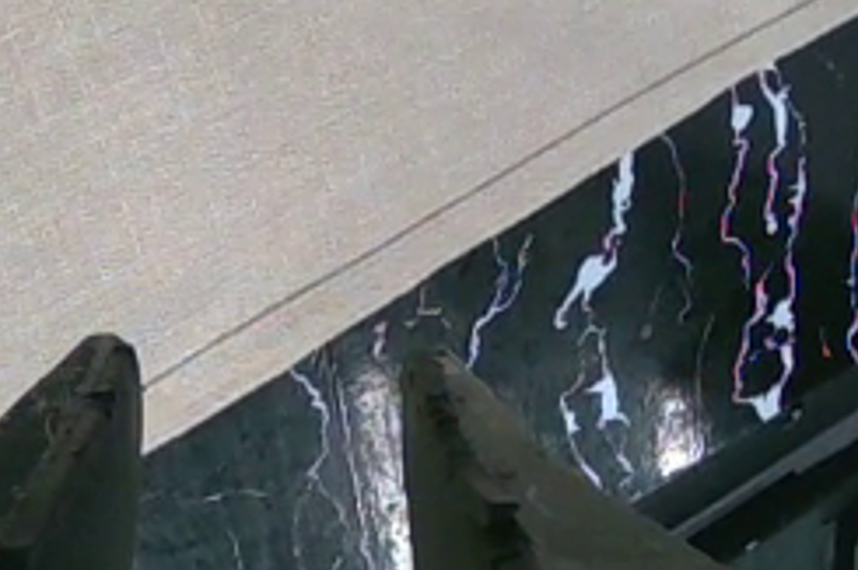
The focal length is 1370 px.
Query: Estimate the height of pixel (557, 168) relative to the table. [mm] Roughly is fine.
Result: 0 mm
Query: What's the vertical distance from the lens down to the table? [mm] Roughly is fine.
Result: 227 mm
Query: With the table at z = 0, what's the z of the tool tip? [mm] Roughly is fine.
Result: 112 mm
